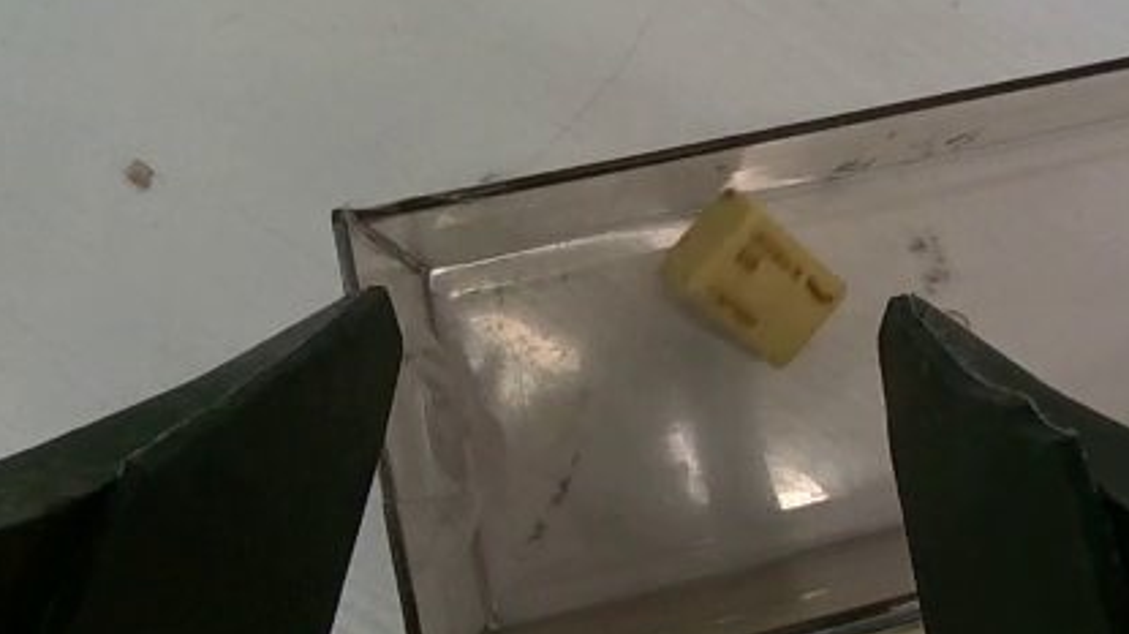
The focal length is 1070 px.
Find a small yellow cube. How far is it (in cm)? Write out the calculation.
Position in the image: (752, 273)
Edges: (690, 227), (810, 338)
Apparent span = sqrt((810 - 690)^2 + (338 - 227)^2) = 163 px
Actual span ≈ 3.4 cm
Depth = focal length * actual span / apparent span = 1070 * 3.4 / 163 = 22.3 cm
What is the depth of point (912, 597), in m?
0.166
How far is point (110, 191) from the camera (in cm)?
22.4
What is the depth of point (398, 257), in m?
0.200
